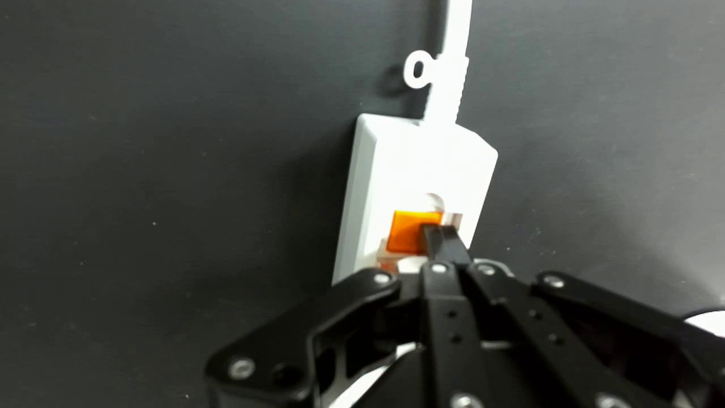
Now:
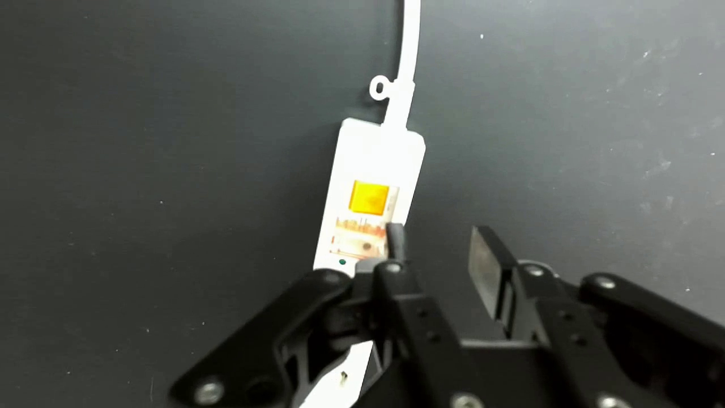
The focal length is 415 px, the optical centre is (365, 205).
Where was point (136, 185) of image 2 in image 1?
[106, 210]
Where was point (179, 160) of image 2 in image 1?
[163, 152]
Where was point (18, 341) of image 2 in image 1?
out of view
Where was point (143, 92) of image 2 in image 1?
[64, 54]
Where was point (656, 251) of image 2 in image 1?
out of view
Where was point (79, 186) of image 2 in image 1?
[12, 238]
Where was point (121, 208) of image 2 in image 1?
[93, 251]
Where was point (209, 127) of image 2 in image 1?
[197, 87]
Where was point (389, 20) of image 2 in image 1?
out of view
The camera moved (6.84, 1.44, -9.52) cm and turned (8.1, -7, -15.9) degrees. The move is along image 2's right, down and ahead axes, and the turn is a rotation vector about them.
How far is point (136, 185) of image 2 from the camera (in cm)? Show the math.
In image 1: (106, 210)
Lens distortion: small
Corrected for the turn = (106, 210) rotated by (-8.1, 7, 15.9) degrees = (171, 206)
Parallax in x = 171 - 136 = 35 px
Pixels from centre = 171 - 365 = -194 px
Depth = (focal length * move right - pixels from centre * move ahead) / parallax = (415 * 6.84 - (-194) * (-9.52)) / 35 = (2838.6 - 1846.88) / 35 = 991.72 / 35 = 28.3 cm
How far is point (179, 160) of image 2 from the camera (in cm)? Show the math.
In image 1: (163, 152)
Lens distortion: small
Corrected for the turn = (163, 152) rotated by (-8.1, 7, 15.9) degrees = (237, 168)
Parallax in x = 237 - 179 = 58 px
Pixels from centre = 237 - 365 = -128 px
Depth = (focal length * move right - pixels from centre * move ahead) / parallax = (415 * 6.84 - (-128) * (-9.52)) / 58 = (2838.6 - 1218.56) / 58 = 1620.04 / 58 = 27.9 cm
